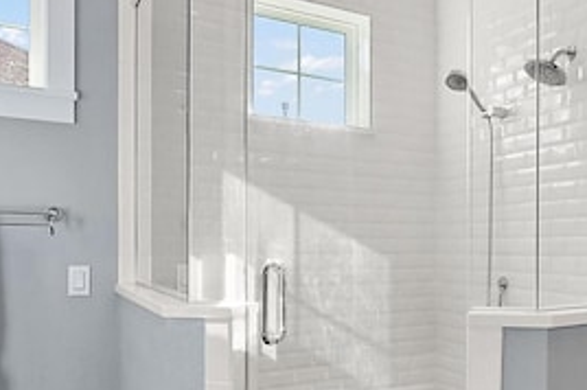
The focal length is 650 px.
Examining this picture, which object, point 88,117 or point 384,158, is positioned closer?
point 384,158

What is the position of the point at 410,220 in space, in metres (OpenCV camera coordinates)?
(0.31, 0.07, 1.68)

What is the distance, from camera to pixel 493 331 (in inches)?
54.7

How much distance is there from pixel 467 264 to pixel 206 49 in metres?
0.94

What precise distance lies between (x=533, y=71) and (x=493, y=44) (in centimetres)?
12

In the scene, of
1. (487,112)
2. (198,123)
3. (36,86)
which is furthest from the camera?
(36,86)

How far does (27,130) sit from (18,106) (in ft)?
0.27

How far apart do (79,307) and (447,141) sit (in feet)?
5.22

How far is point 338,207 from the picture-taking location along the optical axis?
67.4 inches

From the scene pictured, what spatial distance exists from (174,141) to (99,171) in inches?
22.3

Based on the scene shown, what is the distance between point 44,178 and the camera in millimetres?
2581

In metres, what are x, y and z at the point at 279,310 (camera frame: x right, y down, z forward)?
(-0.03, 0.30, 1.71)

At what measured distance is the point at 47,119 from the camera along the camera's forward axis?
8.46 feet

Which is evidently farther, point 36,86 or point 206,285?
point 36,86

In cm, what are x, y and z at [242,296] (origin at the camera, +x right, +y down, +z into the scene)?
(-12, 27, 174)

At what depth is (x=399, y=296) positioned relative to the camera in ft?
5.49

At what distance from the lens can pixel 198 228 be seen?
191 centimetres

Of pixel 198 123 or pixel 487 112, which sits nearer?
pixel 487 112

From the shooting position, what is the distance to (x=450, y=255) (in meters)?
1.62

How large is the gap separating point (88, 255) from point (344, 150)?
4.21 feet

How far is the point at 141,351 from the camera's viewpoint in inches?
84.3

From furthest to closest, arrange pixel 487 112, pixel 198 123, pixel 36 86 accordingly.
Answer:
pixel 36 86 → pixel 198 123 → pixel 487 112

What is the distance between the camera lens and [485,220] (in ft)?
5.25
